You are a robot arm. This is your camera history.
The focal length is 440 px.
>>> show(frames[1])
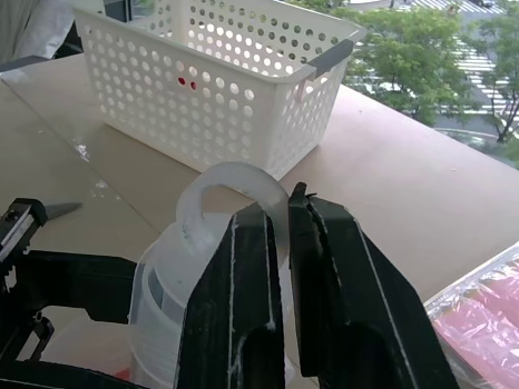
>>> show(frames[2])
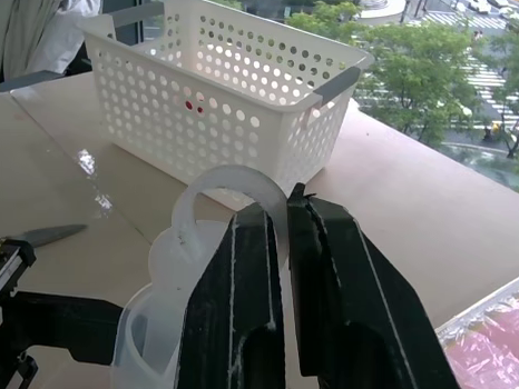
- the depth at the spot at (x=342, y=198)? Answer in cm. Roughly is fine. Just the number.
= 43
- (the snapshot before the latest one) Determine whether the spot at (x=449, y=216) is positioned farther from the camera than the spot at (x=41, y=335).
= yes
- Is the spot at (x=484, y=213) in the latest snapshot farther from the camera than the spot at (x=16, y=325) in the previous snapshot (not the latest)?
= yes
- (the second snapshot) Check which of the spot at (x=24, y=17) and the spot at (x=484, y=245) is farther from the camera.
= spot at (x=24, y=17)
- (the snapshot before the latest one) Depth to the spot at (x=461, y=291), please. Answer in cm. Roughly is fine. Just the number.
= 32
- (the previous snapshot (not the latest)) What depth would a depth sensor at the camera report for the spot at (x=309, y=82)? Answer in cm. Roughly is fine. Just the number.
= 36
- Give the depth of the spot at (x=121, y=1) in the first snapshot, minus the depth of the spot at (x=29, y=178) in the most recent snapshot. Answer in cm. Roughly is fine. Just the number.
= 7
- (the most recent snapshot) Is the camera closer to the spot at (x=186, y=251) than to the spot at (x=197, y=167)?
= yes
